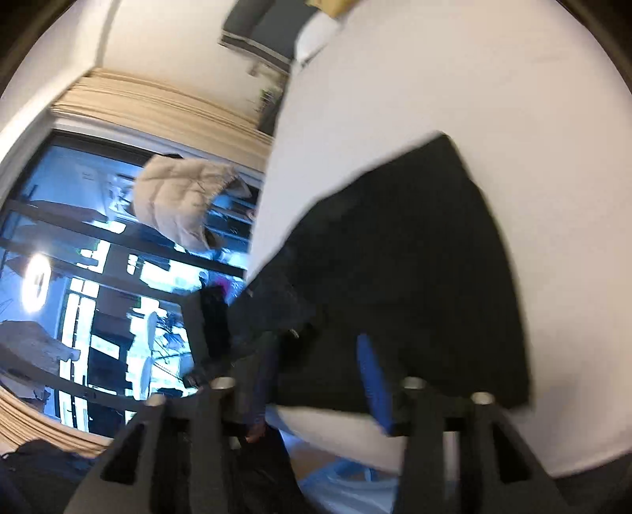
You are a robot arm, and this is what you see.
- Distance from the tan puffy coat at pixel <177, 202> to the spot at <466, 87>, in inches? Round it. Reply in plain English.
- The segment joining the spot at <466, 87> and the tan puffy coat at pixel <177, 202> has a length of 49 in.
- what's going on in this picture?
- a gripper is reaching toward a dark piece of cloth lying on a white bed, with a big window and a puffy jacket off to the left.
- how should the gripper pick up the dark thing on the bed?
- pinch it by an edge and lift
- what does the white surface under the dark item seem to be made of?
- soft fabric, like a bed sheet
